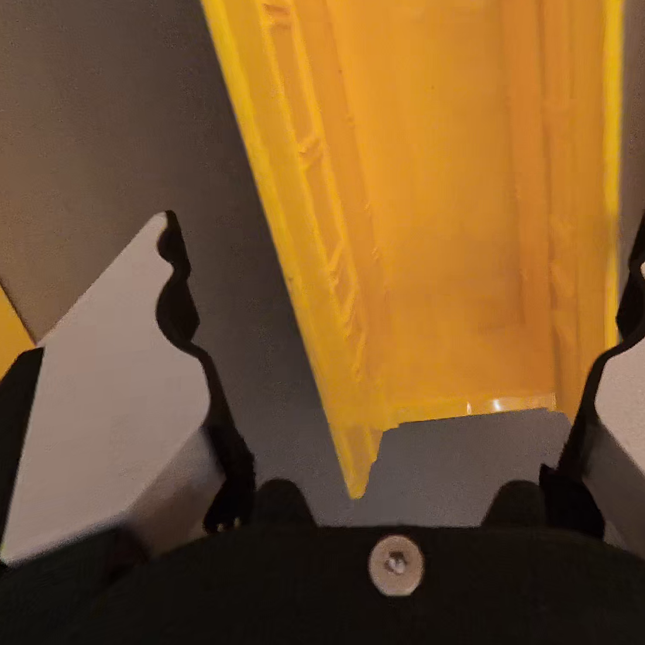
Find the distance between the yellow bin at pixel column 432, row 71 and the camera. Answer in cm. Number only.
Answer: 21.1
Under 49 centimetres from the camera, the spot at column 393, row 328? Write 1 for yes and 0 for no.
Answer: 1
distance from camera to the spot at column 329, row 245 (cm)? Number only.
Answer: 18.4
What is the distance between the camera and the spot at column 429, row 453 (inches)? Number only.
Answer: 14.3
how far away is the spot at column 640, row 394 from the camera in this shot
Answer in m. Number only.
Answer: 0.068
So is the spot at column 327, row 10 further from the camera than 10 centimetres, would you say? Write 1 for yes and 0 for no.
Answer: 1
